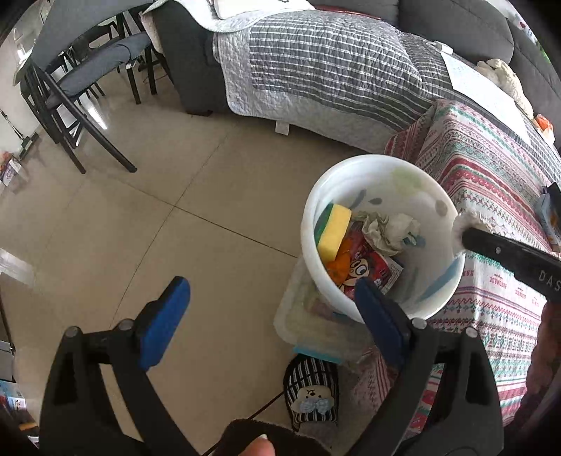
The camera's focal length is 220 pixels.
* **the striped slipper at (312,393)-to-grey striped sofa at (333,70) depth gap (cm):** 9.7
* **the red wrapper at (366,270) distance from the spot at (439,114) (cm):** 35.0
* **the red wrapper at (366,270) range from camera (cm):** 25.8
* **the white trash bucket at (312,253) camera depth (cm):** 18.2
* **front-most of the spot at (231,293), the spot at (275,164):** spot at (231,293)
